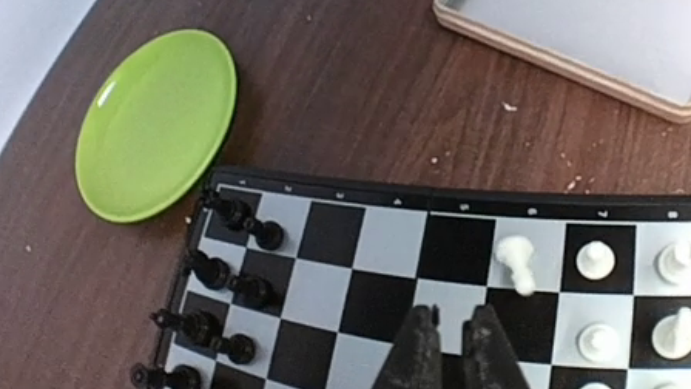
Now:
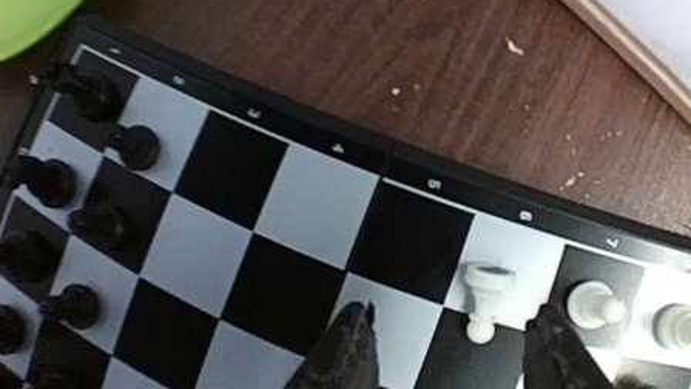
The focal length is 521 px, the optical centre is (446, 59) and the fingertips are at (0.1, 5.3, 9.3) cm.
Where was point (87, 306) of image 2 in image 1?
[245, 348]
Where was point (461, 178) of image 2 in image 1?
[482, 198]
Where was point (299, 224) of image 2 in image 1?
[381, 256]
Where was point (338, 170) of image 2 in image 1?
[400, 215]
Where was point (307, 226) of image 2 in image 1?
[386, 256]
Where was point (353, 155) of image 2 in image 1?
[408, 203]
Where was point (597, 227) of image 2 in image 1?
[588, 206]
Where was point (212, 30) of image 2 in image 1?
[305, 156]
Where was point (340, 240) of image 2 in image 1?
[409, 259]
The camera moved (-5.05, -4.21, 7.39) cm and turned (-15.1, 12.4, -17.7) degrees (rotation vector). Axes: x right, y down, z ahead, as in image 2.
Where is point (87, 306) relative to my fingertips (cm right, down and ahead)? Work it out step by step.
Same point in image 1: (245, 348)
Lens distortion: too large to triangulate
Depth ≈ 13.2 cm
Right of the camera ≈ -12.0 cm
Down from the camera ≈ 8.2 cm
From the fingertips = (right, down, depth) - fingertips = (-12.0, 8.2, 13.2) - (0.1, 5.3, 9.3) = (-12.1, 2.9, 3.9) cm
Between the fingers? no
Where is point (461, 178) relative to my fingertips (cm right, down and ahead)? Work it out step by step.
Same point in image 1: (482, 198)
Lens distortion: small
Without the rotation = (482, 198) rotated by (15.1, -12.4, 17.7) degrees = (348, 47)
Shift in y = 47 - 178 = -131 px
Pixels from centre = 47 - 59 = -12 px
Depth = (focal length * move down - pixels from centre * move ahead) / shift = (521 * (-4.21) - (-12) * 7.39) / (-131) = (-2193.41 - (-88.68)) / (-131) = -2104.73 / (-131) = 16.1 cm
Right of the camera = (x - centre x) * depth / focal length = (461 - 446) * 16.1 / 521 = 0.5 cm
Down from the camera = (y - centre y) * depth / focal length = (178 - 59) * 16.1 / 521 = 3.7 cm
From the fingertips = (right, down, depth) - fingertips = (0.5, 3.7, 16.1) - (0.1, 5.3, 9.3) = (0.4, -1.6, 6.8) cm
Between the fingers? no
